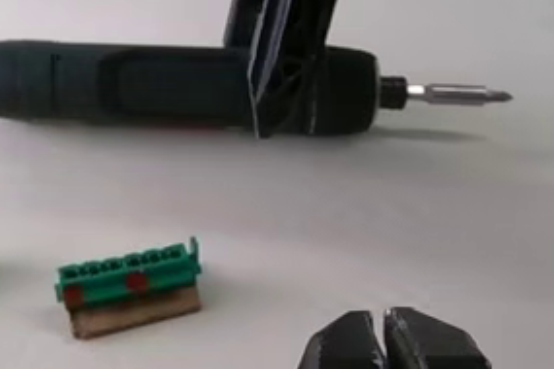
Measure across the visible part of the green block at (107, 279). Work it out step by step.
Physical span ≈ 4.8 cm
Edges: (57, 290), (198, 262)
Span in pixels = sqrt((198 - 57)^2 + (290 - 262)^2) = 144 px
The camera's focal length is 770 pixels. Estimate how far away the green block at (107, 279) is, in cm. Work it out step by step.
Depth = focal length * physical span / span in pixels = 770 * 4.8 / 144 = 25.7 cm
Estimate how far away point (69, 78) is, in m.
0.32
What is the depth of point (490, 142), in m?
0.36
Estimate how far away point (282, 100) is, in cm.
30.2
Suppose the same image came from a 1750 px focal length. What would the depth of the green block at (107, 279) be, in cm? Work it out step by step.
Depth = focal length * physical span / span in pixels = 1750 * 4.8 / 144 = 58.3 cm
